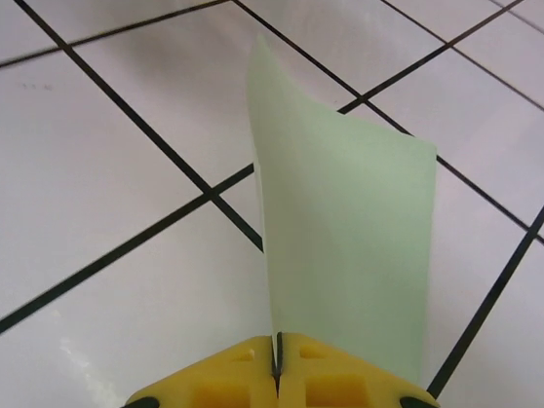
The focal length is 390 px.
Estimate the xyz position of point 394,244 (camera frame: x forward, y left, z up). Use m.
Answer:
(0.147, -0.047, -0.016)

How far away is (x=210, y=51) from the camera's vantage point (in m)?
0.192

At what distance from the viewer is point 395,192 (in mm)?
163

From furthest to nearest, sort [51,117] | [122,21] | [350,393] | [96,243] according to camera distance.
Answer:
[122,21], [51,117], [96,243], [350,393]

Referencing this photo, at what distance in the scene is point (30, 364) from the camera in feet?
0.325

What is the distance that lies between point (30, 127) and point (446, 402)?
6.80 inches

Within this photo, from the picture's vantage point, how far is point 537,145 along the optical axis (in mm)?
209

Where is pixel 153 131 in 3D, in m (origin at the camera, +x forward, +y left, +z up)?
(0.154, 0.047, 0.029)

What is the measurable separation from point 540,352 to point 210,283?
0.120 m

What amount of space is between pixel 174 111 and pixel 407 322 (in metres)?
0.122

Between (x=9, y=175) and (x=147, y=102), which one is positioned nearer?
(x=9, y=175)

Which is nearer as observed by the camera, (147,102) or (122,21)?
(147,102)

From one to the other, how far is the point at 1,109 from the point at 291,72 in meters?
0.128

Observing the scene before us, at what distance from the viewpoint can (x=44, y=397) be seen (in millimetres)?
96

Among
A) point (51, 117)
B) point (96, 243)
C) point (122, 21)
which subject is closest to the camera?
point (96, 243)

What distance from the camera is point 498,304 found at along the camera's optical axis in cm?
14.4

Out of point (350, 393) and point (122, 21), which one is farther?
point (122, 21)

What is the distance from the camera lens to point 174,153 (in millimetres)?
150

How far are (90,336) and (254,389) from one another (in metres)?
0.063

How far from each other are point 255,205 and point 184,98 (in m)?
0.061

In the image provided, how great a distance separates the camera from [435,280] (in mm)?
143

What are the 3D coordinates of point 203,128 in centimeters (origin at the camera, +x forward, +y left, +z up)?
(16.1, 2.9, 3.2)

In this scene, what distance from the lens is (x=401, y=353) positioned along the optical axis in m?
0.123
